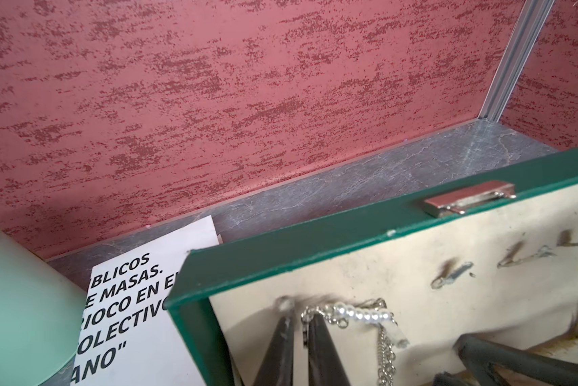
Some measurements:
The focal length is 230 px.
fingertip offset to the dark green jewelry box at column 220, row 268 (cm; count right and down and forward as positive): -2.9, -2.9, 0.1
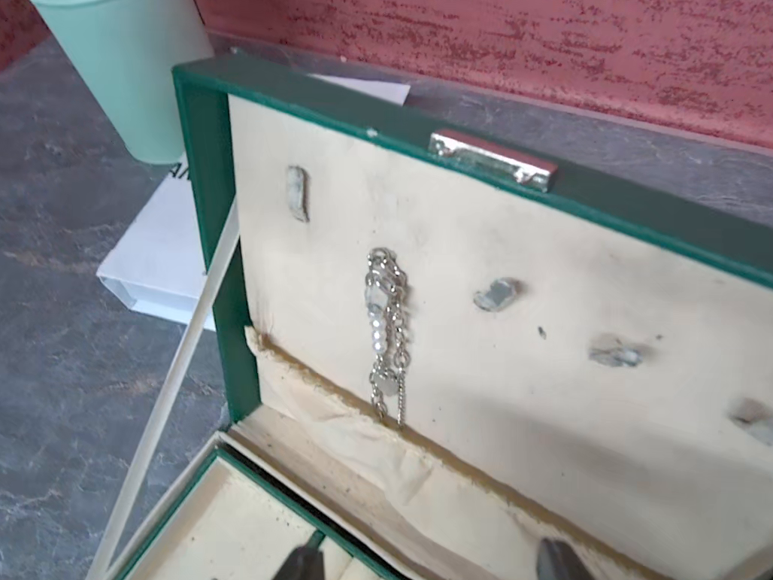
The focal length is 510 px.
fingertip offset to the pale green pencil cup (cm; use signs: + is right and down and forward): -21.7, -9.3, 32.9
